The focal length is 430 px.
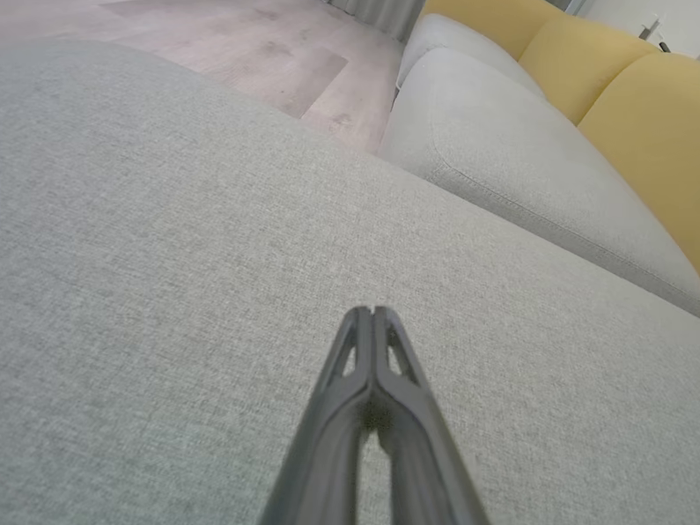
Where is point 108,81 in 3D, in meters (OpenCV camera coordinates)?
(-0.165, -0.124, 0.304)

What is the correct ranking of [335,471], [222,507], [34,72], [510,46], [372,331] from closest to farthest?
[335,471], [372,331], [222,507], [34,72], [510,46]

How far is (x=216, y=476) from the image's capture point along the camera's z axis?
13.1 centimetres

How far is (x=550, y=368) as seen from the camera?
23.2 cm

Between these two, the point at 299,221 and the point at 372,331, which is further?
the point at 299,221

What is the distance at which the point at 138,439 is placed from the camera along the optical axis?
0.131 metres

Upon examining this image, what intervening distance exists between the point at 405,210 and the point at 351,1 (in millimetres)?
3443

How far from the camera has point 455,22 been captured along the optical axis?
94.34 inches

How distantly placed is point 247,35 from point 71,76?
1.711 meters

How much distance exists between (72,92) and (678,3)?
92.48 inches

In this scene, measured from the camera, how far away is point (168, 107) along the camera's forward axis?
0.303 m

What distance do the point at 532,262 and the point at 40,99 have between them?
0.347 metres

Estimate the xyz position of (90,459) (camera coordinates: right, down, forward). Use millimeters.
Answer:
(-75, 57, 122)

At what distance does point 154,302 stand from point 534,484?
0.172 m

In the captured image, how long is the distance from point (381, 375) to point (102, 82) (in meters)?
0.315

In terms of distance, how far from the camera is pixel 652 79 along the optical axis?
1196mm

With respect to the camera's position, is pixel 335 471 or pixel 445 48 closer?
pixel 335 471

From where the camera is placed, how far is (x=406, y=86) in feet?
4.119

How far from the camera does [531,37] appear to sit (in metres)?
2.395

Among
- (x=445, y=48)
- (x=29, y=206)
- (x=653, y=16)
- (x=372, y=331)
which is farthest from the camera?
(x=653, y=16)

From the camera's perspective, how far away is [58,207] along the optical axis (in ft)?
0.624

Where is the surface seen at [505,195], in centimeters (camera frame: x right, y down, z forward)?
(21.7, -9.3, 59.3)

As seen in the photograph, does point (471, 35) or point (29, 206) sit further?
point (471, 35)
